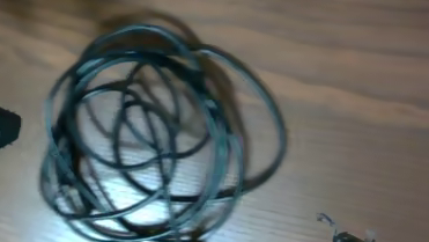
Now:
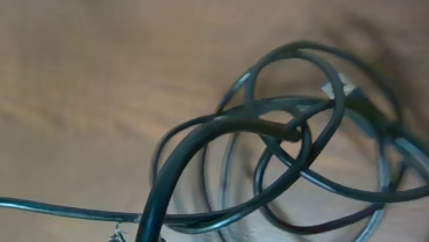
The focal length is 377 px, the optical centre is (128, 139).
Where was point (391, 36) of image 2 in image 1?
out of view
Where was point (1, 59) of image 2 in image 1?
out of view
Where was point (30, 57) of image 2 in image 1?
out of view
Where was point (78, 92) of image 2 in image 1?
out of view
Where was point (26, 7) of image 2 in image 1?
out of view
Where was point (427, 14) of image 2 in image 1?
out of view
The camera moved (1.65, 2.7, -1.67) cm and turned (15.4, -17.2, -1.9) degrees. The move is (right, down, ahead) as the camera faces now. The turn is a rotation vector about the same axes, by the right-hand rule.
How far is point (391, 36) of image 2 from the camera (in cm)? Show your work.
Same point in image 1: out of view, so can't triangulate
Depth by eye: about 24.5 cm
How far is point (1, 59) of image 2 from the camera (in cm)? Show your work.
Same point in image 1: out of view, so can't triangulate
Depth by eye: about 46.1 cm
